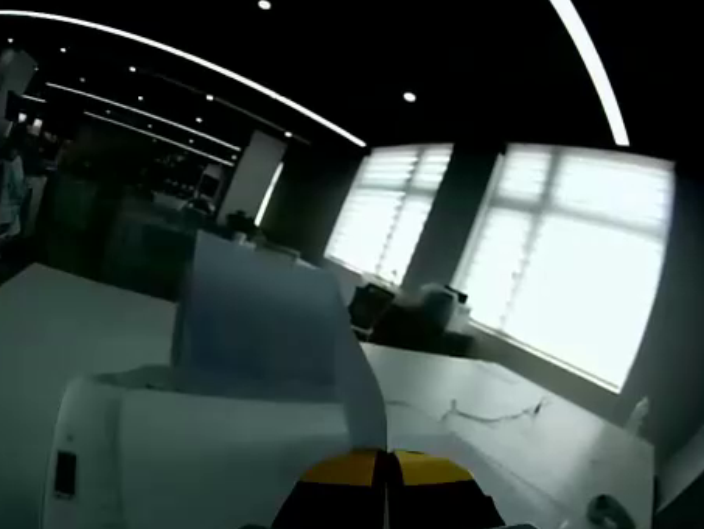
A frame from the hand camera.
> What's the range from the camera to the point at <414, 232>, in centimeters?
364.2 cm
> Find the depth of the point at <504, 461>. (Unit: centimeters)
59.5 cm
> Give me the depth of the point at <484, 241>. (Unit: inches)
112.6 in
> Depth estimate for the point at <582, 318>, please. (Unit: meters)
1.930 m
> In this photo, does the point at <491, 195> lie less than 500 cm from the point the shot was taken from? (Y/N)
Y
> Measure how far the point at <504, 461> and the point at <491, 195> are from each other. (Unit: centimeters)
277.4 cm
